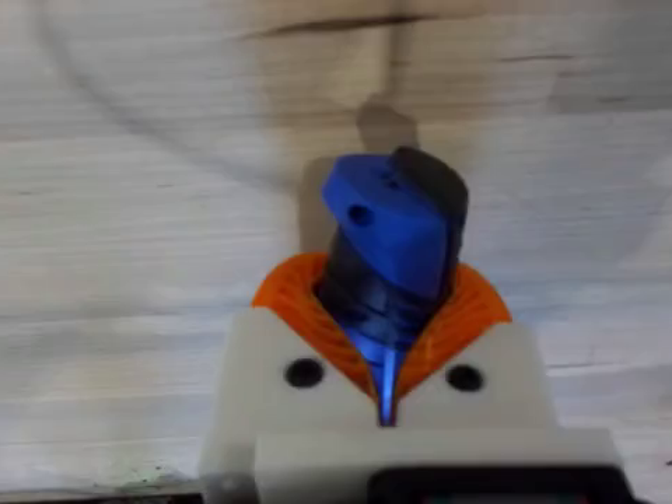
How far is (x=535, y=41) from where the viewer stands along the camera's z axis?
166mm

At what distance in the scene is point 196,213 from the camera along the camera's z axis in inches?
8.36

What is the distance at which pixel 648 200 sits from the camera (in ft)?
0.663

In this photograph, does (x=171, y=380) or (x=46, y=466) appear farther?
(x=46, y=466)

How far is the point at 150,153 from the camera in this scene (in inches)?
7.75

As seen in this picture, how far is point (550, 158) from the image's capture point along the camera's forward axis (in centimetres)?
19.2

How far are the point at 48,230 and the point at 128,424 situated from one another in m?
0.131

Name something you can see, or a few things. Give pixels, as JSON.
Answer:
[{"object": "blue screwdriver", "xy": [388, 240]}]

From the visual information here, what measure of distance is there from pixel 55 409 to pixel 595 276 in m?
0.287

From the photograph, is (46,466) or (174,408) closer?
(174,408)

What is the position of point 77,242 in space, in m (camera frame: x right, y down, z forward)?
(-0.108, -0.004, 0.223)

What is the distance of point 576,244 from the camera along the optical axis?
0.708 ft

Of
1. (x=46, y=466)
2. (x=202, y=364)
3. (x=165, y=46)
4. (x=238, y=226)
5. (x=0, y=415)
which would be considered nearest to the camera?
(x=165, y=46)

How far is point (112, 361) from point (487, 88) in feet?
0.720

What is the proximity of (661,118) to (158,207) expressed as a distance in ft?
0.643

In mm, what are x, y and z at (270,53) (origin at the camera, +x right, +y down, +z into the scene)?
(-22, -66, 172)

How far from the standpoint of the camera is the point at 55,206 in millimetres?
213

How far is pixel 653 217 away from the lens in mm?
207
